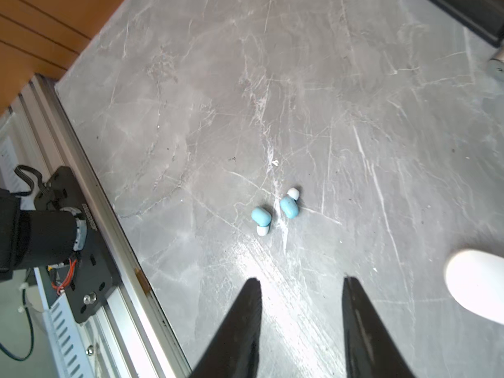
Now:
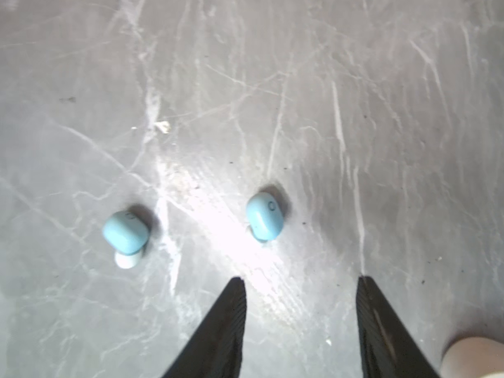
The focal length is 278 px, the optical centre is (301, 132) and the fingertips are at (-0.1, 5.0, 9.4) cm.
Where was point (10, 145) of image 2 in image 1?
[206, 185]
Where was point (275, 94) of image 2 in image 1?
[327, 137]
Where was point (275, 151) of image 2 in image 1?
[330, 164]
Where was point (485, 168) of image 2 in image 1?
[440, 152]
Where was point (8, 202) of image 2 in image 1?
[203, 214]
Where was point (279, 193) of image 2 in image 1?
[335, 185]
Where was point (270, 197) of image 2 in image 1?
[330, 188]
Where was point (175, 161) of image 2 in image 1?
[282, 179]
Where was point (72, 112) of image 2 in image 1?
[234, 164]
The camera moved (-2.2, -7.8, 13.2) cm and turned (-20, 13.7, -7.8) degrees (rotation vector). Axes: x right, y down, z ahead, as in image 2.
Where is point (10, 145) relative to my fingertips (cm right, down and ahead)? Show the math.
Match in image 1: (206, 185)
Lens distortion: small
With the camera's turn undone = (206, 185) rotated by (20, -13.7, 7.8) degrees = (122, 67)
Disparity in x = 122 - 10 = 112 px
Pixels from centre = 122 - 301 = -179 px
Depth = (focal length * move right - pixels from centre * move ahead) / disparity = (278 * (-2.2) - (-179) * 13.2) / 112 = (-611.6 - (-2362.8)) / 112 = 1751.2 / 112 = 15.6 cm
Right of the camera = (x - centre x) * depth / focal length = (10 - 301) * 15.6 / 278 = -16.3 cm
Down from the camera = (y - centre y) * depth / focal length = (145 - 132) * 15.6 / 278 = 0.7 cm
Offset = (right, down, depth) - fingertips = (-16.3, 0.7, 15.6) - (-0.1, 5.0, 9.4) = (-16.2, -4.3, 6.2) cm
Between the fingers? no
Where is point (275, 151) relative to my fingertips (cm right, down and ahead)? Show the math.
Match in image 1: (330, 164)
Lens distortion: small
With the camera's turn undone = (330, 164) rotated by (20, -13.7, 7.8) degrees = (265, 64)
Disparity in y = 64 - 151 = -87 px
Pixels from centre = 64 - 132 = -68 px
Depth = (focal length * move down - pixels from centre * move ahead) / disparity = (278 * (-7.8) - (-68) * 13.2) / (-87) = (-2168.4 - (-897.6)) / (-87) = -1270.8 / (-87) = 14.6 cm
Right of the camera = (x - centre x) * depth / focal length = (275 - 301) * 14.6 / 278 = -1.4 cm
Down from the camera = (y - centre y) * depth / focal length = (151 - 132) * 14.6 / 278 = 1.0 cm
Offset = (right, down, depth) - fingertips = (-1.4, 1.0, 14.6) - (-0.1, 5.0, 9.4) = (-1.3, -4.0, 5.2) cm
Between the fingers? no
